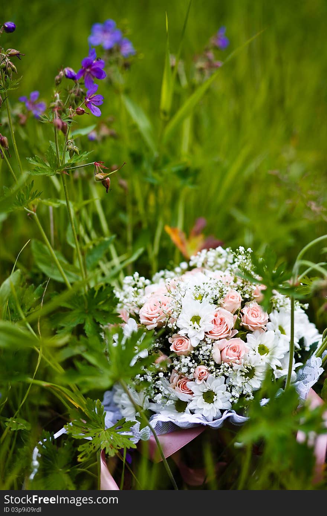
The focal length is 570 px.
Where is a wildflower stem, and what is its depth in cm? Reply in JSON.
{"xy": [70, 208], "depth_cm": 60.3}
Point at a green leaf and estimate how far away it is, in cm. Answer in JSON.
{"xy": [198, 96], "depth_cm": 78.7}
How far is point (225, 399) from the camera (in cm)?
56.8
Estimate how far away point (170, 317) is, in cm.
60.3
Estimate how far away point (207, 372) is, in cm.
57.4
